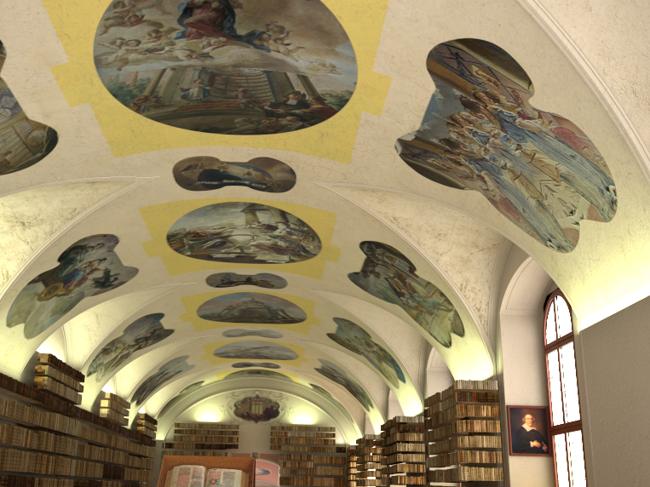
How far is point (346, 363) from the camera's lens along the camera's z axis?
1207 inches

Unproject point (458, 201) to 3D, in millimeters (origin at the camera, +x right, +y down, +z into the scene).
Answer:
(2276, -718, 13033)

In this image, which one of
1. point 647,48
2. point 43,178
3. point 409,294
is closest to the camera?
point 647,48

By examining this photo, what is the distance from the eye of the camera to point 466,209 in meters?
13.1

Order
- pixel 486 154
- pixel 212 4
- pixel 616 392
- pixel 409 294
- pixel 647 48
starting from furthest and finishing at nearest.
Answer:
pixel 409 294
pixel 486 154
pixel 616 392
pixel 212 4
pixel 647 48

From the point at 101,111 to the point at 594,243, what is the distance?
25.1 ft

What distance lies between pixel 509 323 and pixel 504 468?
297 cm

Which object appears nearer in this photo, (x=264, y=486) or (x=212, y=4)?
(x=212, y=4)

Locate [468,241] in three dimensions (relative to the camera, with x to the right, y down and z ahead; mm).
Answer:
(2941, -41, 15648)

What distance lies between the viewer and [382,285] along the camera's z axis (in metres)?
19.2

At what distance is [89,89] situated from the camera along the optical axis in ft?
36.7

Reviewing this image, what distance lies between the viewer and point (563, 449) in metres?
14.8

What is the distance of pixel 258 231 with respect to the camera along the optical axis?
18.1 meters

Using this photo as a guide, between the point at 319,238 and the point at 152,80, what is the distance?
7.41m

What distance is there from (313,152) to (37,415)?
10170mm

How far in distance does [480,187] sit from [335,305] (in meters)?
11.4

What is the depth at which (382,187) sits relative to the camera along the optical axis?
14103 mm

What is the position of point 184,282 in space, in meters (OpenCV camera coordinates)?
(-4.09, 1.13, 21.78)

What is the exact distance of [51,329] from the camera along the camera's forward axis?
1912 centimetres

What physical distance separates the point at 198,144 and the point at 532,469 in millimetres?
9181

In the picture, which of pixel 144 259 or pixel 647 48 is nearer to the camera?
pixel 647 48

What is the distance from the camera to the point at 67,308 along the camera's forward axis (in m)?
19.0

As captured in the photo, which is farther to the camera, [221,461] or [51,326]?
[51,326]
